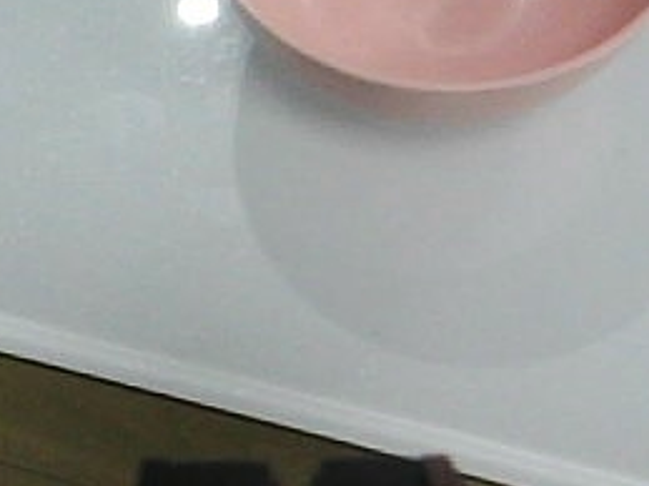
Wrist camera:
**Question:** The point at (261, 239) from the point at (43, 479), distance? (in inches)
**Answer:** 32.2 in

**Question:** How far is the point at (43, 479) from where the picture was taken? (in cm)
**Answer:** 110.3 cm

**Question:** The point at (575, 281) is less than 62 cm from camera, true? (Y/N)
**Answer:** Y

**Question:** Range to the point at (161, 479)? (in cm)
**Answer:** 10.2 cm

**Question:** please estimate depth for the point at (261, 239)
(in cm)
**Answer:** 34.9 cm

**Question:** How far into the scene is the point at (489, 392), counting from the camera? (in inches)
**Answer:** 13.0 in

